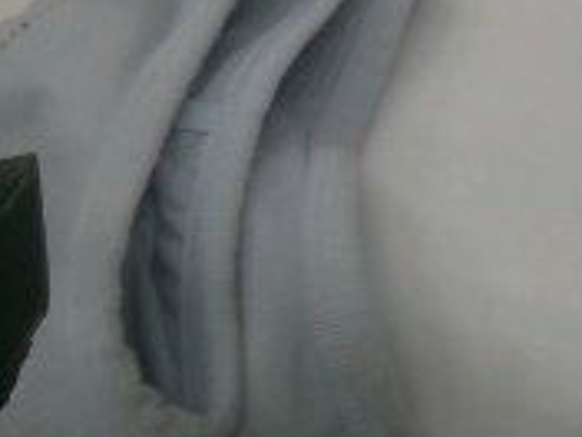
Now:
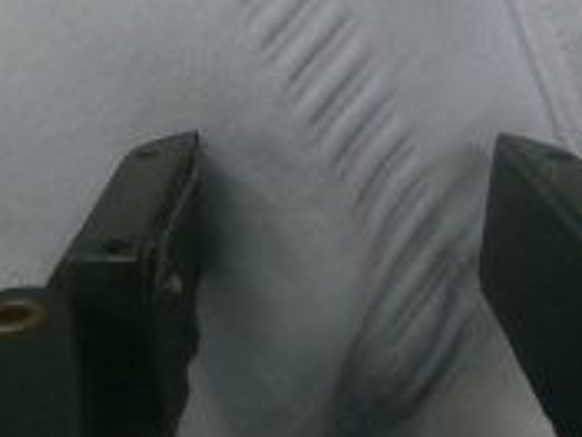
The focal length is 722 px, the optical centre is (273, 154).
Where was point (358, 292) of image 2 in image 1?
out of view
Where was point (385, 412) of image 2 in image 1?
out of view
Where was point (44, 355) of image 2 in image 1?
on the gripper
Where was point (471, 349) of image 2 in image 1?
out of view
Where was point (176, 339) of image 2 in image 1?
on the gripper
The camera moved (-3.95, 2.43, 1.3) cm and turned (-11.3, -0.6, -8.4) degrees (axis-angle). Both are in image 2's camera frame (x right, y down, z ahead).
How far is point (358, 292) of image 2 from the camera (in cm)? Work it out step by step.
In image 1: out of view, so can't triangulate
Depth ≈ 10.5 cm
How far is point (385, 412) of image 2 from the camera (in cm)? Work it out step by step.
In image 1: out of view, so can't triangulate
Depth ≈ 11.0 cm
